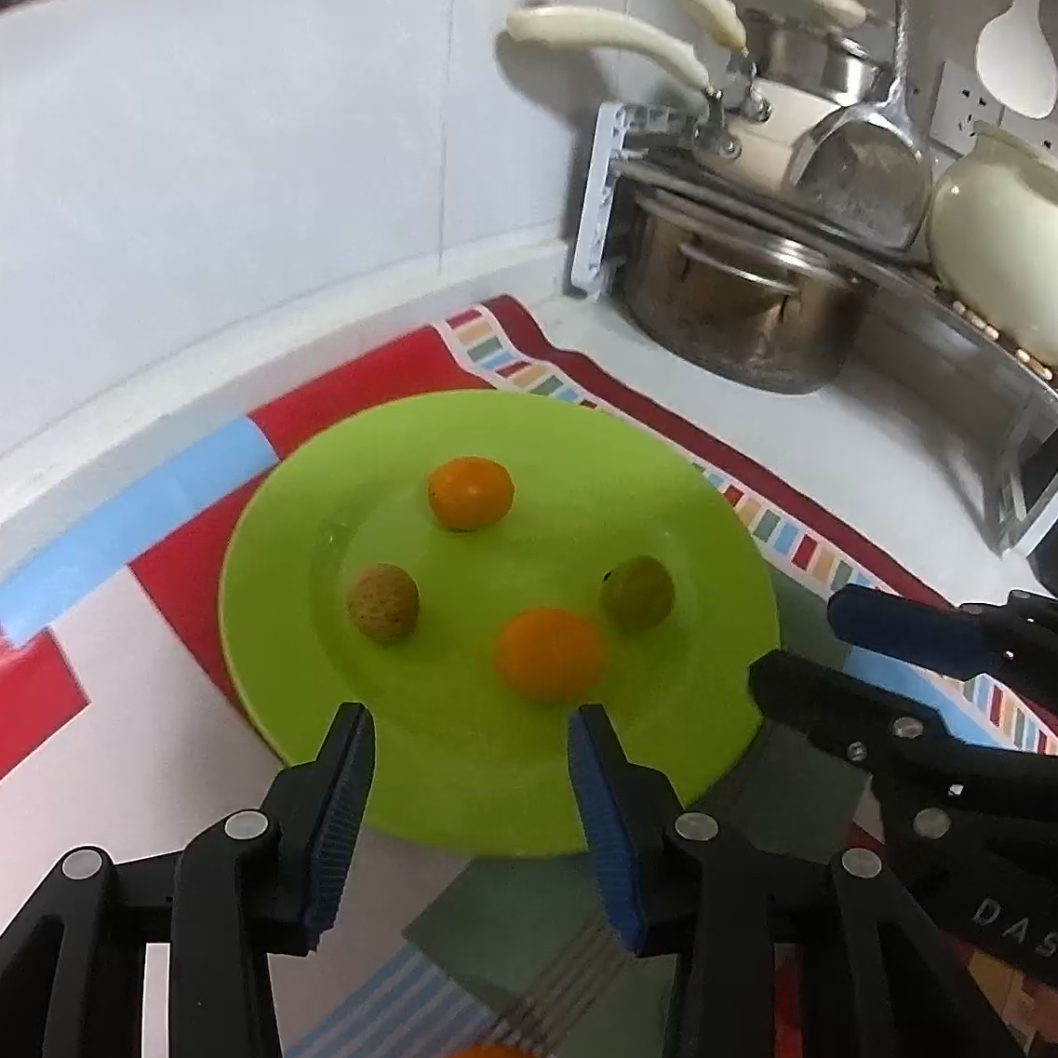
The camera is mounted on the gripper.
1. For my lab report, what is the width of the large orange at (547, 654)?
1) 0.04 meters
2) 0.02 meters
1
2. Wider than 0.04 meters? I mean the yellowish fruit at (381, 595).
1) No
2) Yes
1
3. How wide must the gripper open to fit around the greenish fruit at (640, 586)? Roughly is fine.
0.03 meters
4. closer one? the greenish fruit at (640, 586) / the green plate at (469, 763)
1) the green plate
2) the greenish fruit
1
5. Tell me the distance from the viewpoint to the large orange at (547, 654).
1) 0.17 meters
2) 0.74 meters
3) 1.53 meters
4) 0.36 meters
1
